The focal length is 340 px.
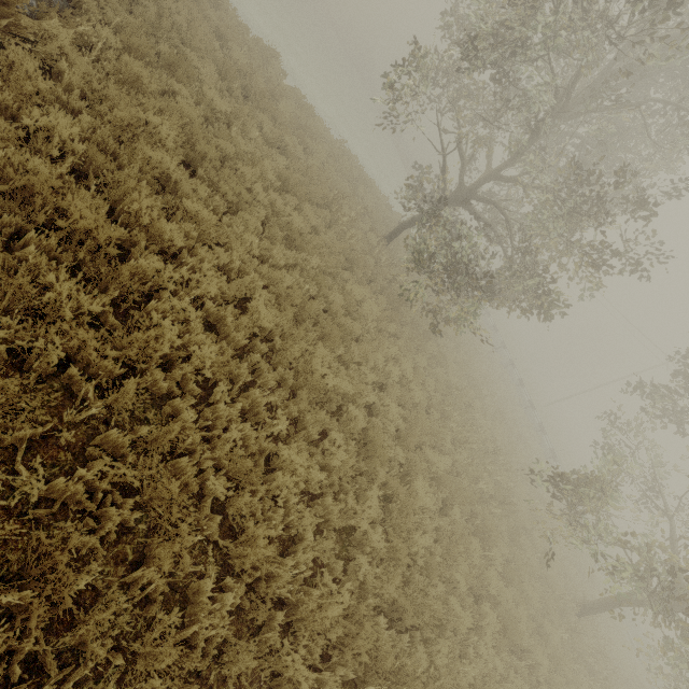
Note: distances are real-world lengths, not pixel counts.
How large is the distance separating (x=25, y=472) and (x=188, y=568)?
1856 millimetres

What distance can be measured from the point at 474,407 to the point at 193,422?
12501mm

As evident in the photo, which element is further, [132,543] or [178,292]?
[178,292]

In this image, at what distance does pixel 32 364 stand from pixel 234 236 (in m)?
4.18

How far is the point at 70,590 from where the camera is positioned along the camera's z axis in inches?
108

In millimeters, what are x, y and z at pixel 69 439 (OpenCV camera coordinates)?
(-2703, 936, 3385)

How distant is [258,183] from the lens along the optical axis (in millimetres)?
8102

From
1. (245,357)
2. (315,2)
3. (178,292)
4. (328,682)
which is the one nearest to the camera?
(328,682)

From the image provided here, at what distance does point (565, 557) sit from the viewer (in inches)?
620

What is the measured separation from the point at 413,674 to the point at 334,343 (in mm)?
5658

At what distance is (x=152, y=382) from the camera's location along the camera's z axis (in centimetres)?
418

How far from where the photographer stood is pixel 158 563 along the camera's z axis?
10.6ft

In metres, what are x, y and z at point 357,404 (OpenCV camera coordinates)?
(0.28, 1.26, 7.29)

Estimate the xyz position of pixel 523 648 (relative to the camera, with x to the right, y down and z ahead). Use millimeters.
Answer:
(4272, 7249, 8211)

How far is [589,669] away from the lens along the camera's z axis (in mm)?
11359

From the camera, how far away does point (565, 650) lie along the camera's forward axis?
1025 cm

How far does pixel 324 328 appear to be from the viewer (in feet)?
25.0

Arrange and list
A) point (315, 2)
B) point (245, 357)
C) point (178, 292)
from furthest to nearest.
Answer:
point (315, 2), point (245, 357), point (178, 292)

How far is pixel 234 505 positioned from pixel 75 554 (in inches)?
64.1

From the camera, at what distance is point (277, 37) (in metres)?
22.2

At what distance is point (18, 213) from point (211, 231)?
2531 millimetres

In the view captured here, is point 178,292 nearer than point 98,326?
No

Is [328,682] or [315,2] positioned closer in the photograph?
[328,682]
